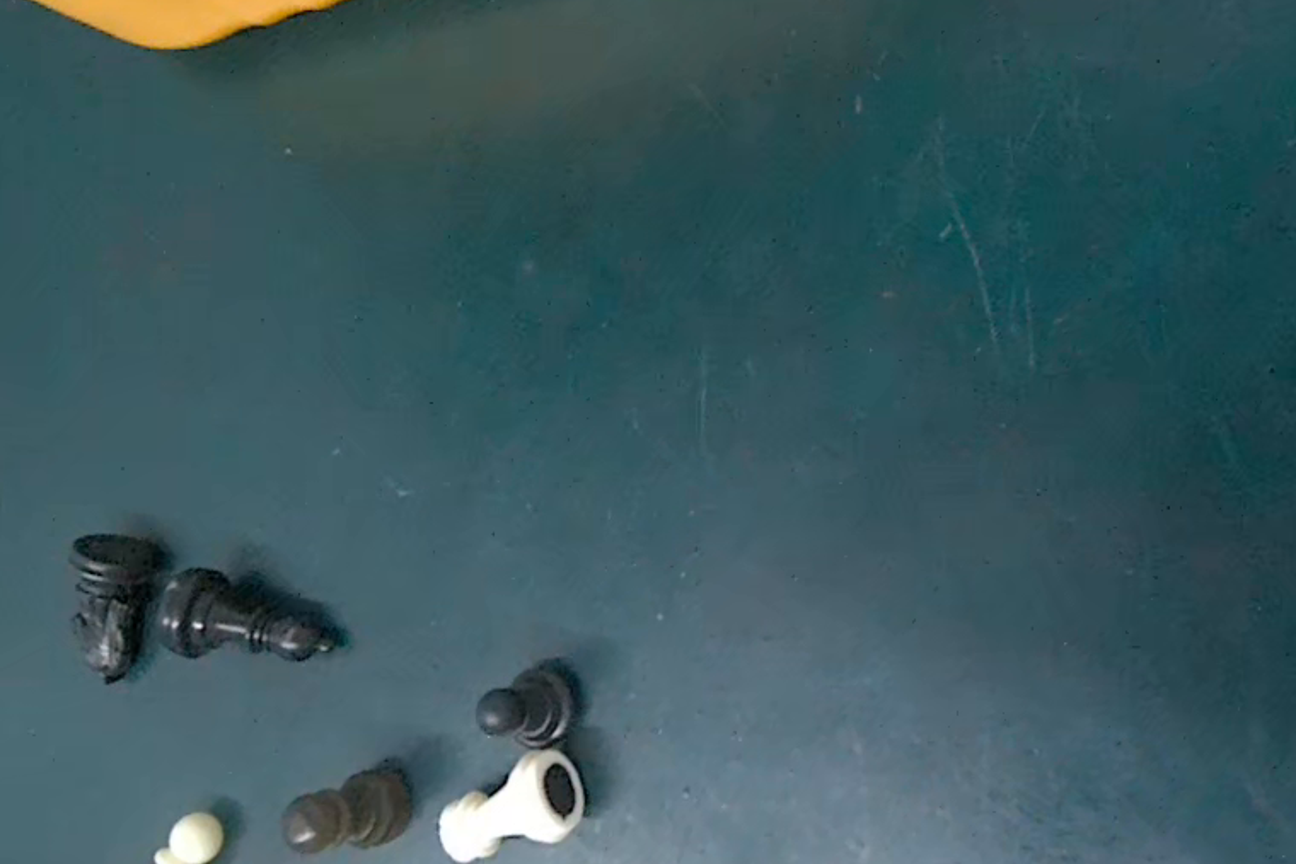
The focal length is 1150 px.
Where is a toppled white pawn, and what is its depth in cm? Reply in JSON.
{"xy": [538, 808], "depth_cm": 23.3}
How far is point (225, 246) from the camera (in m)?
0.289
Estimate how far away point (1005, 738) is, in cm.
21.9
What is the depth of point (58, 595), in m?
0.298
